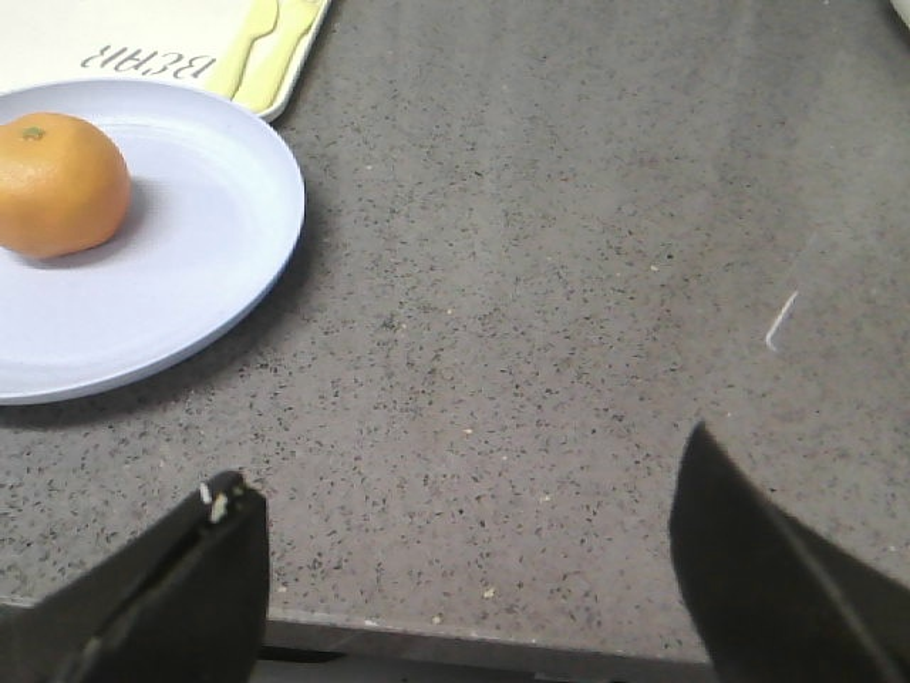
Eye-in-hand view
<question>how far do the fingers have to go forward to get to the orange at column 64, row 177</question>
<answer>9.0 inches</answer>
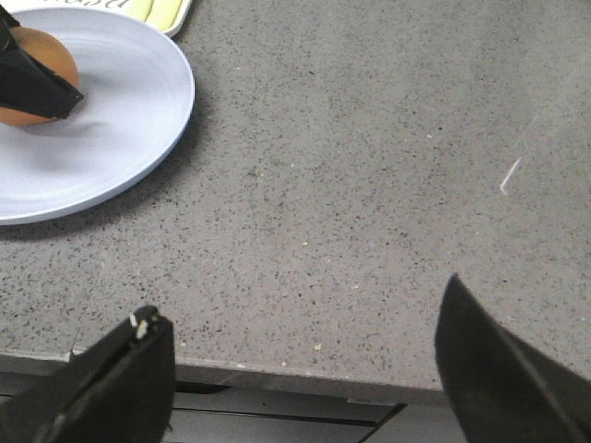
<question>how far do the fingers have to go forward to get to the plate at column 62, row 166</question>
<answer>8.9 inches</answer>
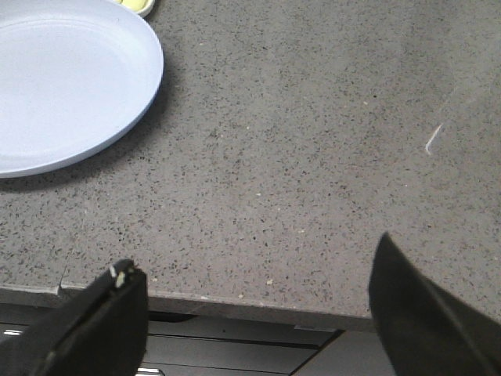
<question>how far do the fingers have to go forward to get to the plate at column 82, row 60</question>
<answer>11.7 inches</answer>
